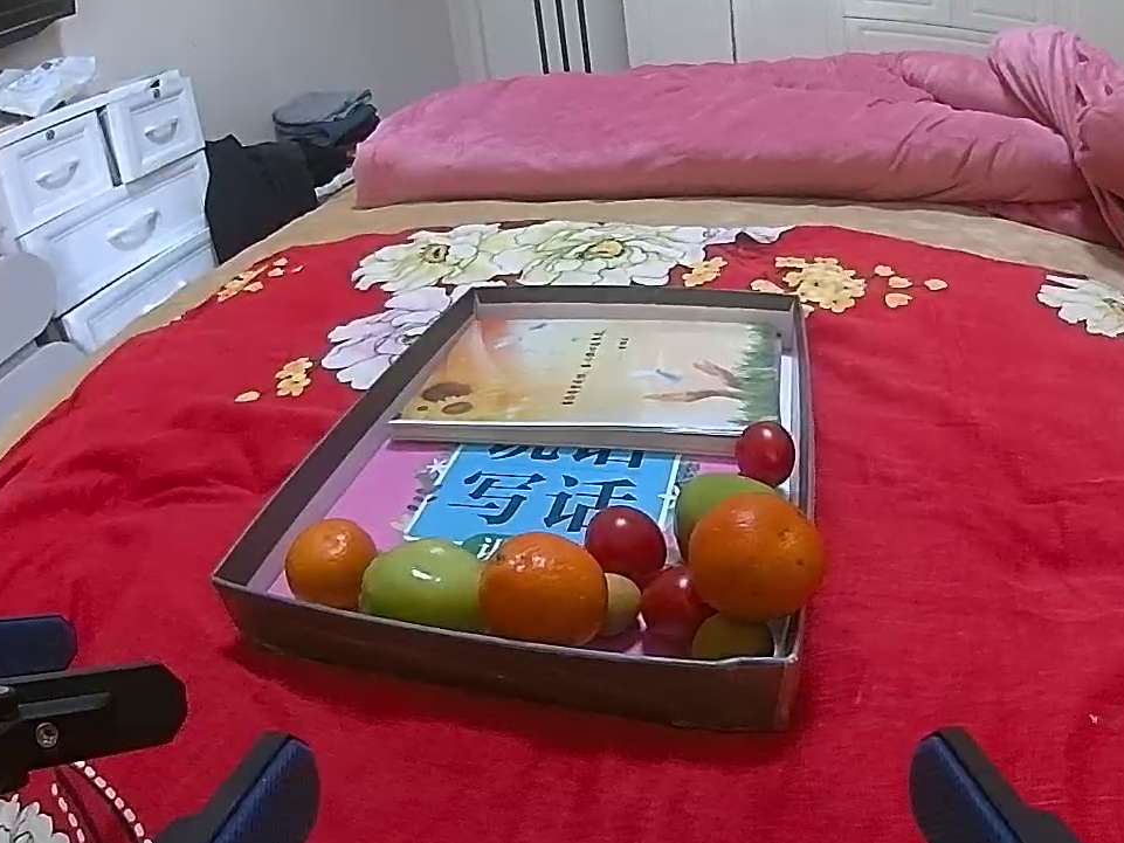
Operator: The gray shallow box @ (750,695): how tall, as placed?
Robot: I'd say 31mm.
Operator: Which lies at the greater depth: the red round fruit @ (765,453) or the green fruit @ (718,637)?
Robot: The farther one is the red round fruit.
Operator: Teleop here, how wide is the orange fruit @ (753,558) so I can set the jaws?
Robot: Around 41mm across.
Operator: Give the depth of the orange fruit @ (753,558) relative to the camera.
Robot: Approximately 209mm.
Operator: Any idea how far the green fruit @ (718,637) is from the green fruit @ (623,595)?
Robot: Approximately 39mm.
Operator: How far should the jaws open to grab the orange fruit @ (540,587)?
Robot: About 42mm, judging by the image.
